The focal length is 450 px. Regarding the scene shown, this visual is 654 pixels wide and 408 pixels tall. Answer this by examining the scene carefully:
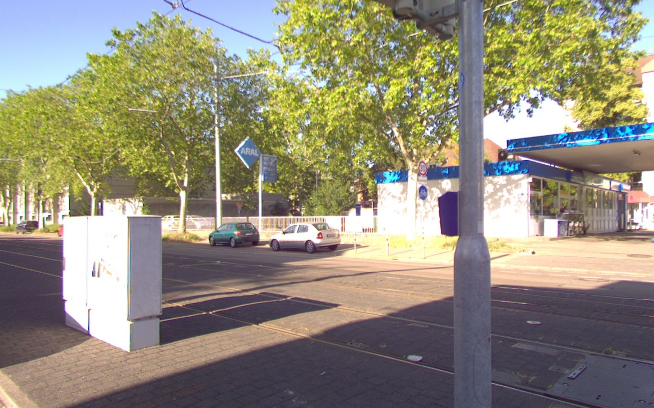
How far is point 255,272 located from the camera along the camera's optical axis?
11838 mm

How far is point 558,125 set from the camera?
196ft

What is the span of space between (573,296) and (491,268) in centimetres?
648

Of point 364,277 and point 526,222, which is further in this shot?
point 526,222

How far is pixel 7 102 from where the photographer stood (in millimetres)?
52706

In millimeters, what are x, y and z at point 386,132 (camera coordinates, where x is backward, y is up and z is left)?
(-25582, 3927, -3389)

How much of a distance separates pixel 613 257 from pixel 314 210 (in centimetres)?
2359

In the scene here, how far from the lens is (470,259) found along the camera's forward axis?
649 inches

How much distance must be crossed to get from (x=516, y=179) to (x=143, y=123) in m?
23.6

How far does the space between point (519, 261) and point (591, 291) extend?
25.5ft

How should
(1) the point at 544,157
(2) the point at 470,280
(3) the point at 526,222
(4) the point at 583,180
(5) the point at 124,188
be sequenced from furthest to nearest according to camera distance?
(5) the point at 124,188
(4) the point at 583,180
(1) the point at 544,157
(3) the point at 526,222
(2) the point at 470,280

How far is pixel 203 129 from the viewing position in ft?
110

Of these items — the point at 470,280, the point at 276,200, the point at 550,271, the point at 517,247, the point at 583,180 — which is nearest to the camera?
the point at 470,280

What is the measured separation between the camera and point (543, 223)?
23727 millimetres

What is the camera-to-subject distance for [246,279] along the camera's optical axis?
10.4 meters

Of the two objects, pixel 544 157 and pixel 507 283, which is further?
pixel 544 157

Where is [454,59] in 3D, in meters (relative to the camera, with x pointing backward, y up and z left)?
(-1.83, 0.57, -0.52)

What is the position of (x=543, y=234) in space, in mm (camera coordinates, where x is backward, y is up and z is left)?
(-23741, -1584, -11686)

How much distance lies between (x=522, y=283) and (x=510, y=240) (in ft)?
45.2

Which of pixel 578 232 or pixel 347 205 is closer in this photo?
pixel 578 232

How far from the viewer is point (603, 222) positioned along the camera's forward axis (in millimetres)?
33207

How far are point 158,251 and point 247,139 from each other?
88.2 feet

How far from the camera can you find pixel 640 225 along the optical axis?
4155 cm
